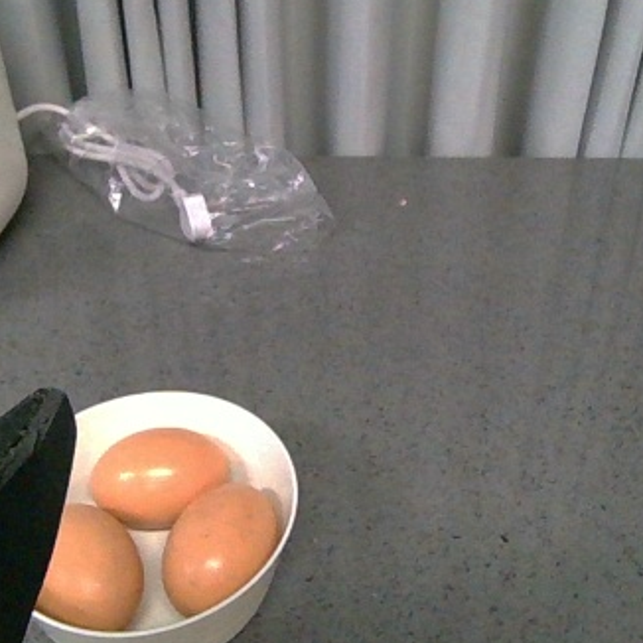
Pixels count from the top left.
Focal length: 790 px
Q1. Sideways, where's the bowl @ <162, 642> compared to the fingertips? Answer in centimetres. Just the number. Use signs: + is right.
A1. -6.0

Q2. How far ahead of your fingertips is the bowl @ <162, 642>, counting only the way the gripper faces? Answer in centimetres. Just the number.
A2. 8.5

